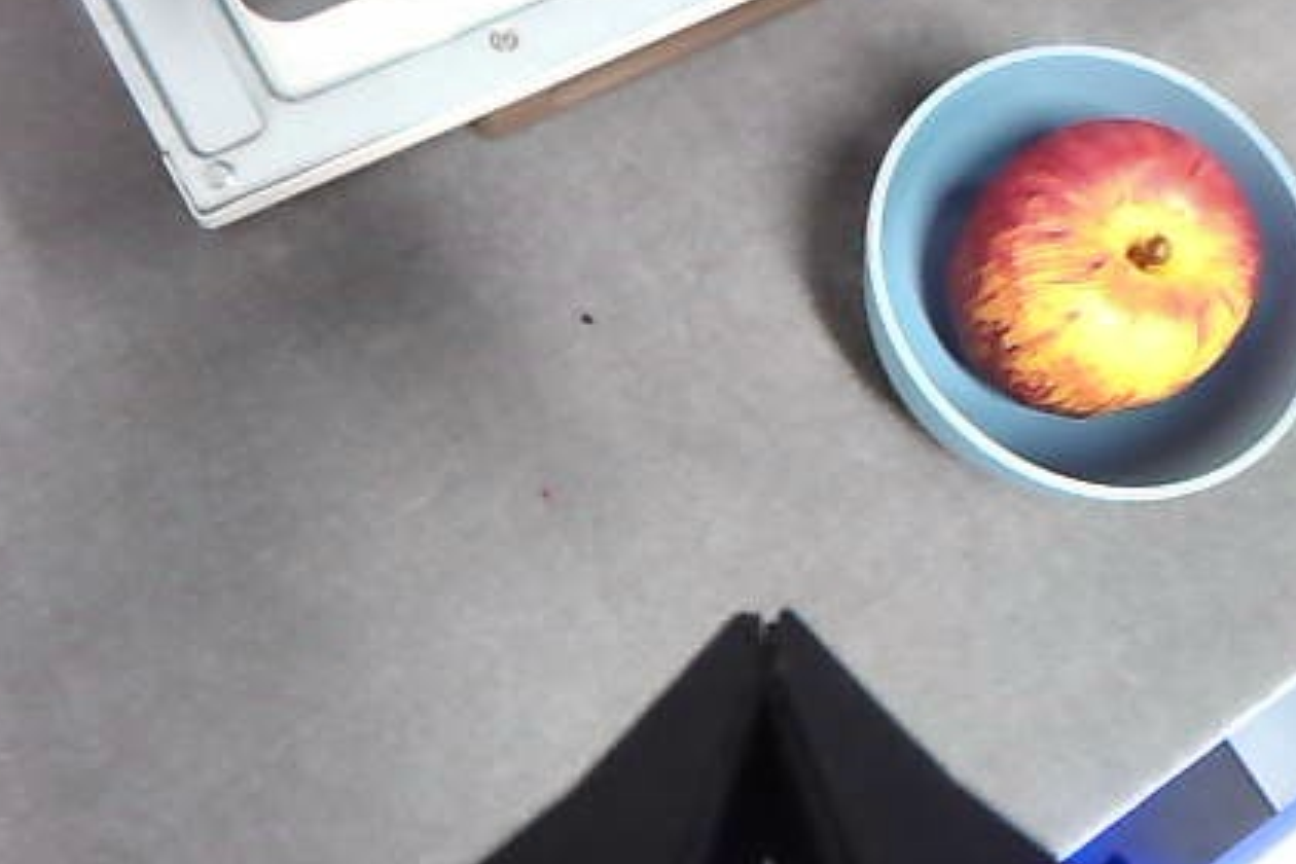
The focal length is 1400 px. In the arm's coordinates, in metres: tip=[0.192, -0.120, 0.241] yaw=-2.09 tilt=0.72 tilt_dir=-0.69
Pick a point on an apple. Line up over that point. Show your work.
Apple: pixel (1106, 257)
Going straight down, the gripper lands at: (633, 830)
Error right in the picture ≈ 0.107 m
Error up in the picture ≈ 0.128 m
Picture right, in the arm's axes = (cos(yaw), sin(yaw)) = (cos(-2.09), sin(-2.09)) = (-0.496, -0.868)
Picture up, in the arm's axes = (-sin(yaw), cos(yaw)) = (0.868, -0.496)
Move = error right × picture right + error up × picture up = 0.107 × (-0.496, -0.868) + 0.128 × (0.868, -0.496) = (0.058, -0.156) m
Target = tip + move = (0.192, -0.120) + (0.058, -0.156) = (0.250, -0.276) m
Length of the move = √(0.058² + (-0.156)²) = 0.166 m
Lined up to begin with (within 0.02 m)? 0.166 ≥ 0.02, so no
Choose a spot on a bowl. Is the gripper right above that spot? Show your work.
Bowl: pixel (1177, 448)
Going straight down, the gripper lands at: (633, 830)
Error right in the picture ≈ 0.135 m
Error up in the picture ≈ 0.092 m
Picture right, in the arm's axes = (cos(yaw), sin(yaw)) = (cos(-2.09), sin(-2.09)) = (-0.496, -0.868)
Picture up, in the arm's axes = (-sin(yaw), cos(yaw)) = (0.868, -0.496)
Move = error right × picture right + error up × picture up = 0.135 × (-0.496, -0.868) + 0.092 × (0.868, -0.496) = (0.013, -0.163) m
Target = tip + move = (0.192, -0.120) + (0.013, -0.163) = (0.205, -0.283) m
Length of the move = √(0.013² + (-0.163)²) = 0.164 m
Lined up (within 0.02 m)? 0.164 ≥ 0.02, so no
